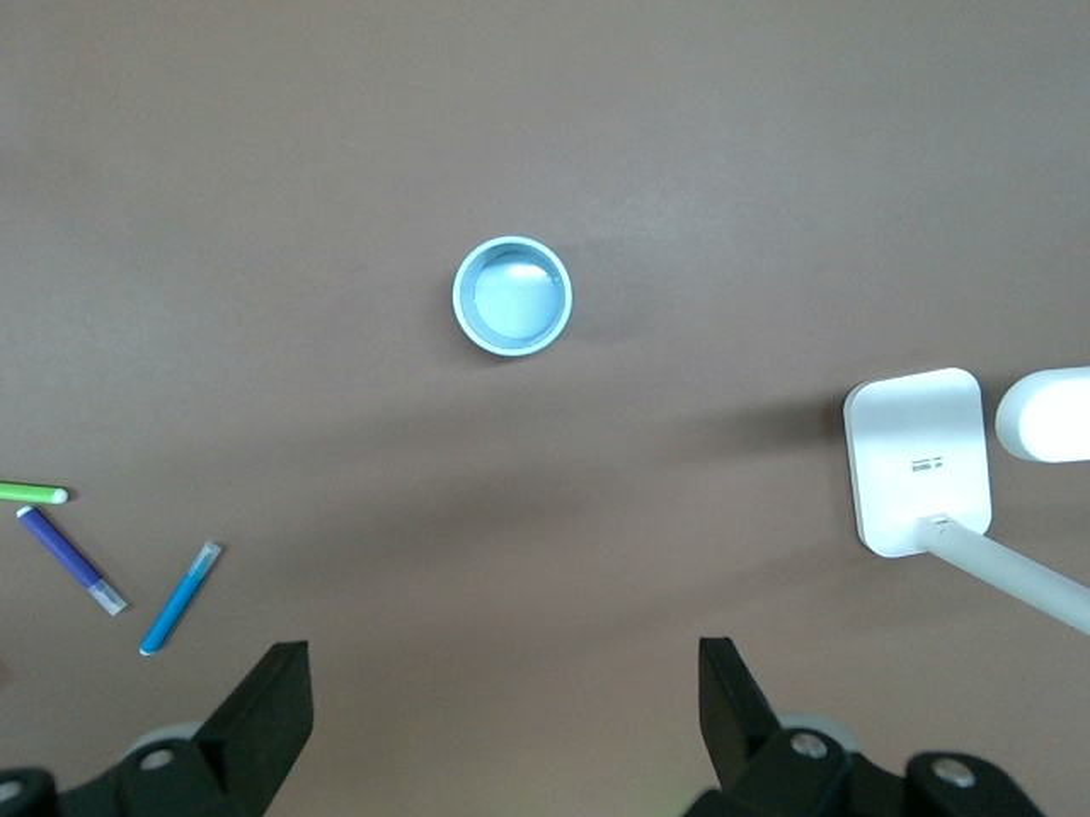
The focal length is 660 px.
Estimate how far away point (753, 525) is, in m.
0.62
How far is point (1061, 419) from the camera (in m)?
0.27
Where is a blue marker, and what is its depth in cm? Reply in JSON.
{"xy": [188, 588], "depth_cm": 62.8}
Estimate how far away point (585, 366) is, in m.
0.60
